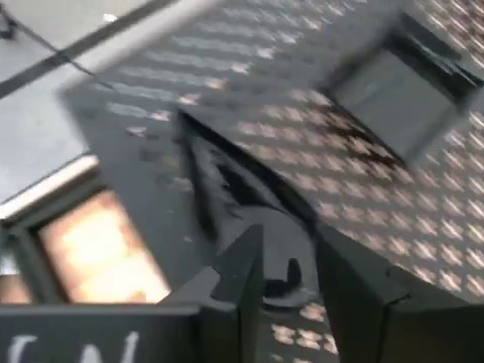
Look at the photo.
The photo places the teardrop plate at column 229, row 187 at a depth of 15.2 cm.
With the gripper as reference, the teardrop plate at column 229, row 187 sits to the left.
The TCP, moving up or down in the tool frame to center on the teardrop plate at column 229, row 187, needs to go 0.2 cm up.
